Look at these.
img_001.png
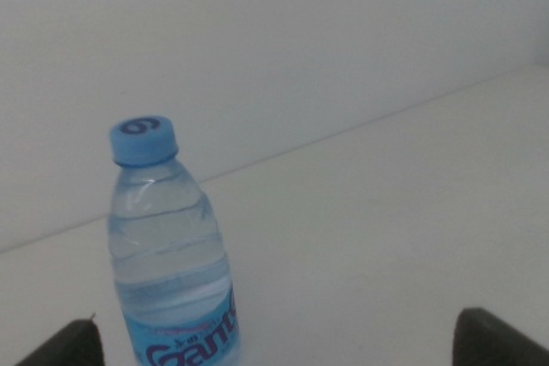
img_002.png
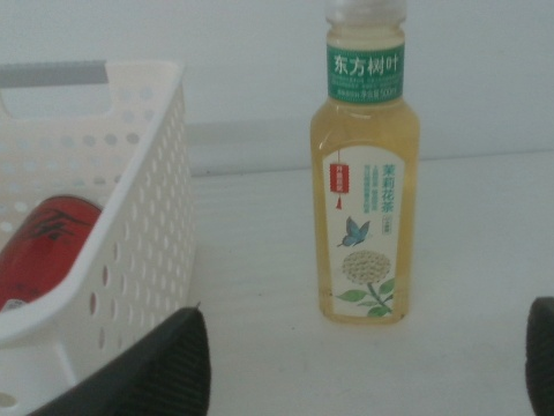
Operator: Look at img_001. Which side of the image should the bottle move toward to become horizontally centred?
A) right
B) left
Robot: A
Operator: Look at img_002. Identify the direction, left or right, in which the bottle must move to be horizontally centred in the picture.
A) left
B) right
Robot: A
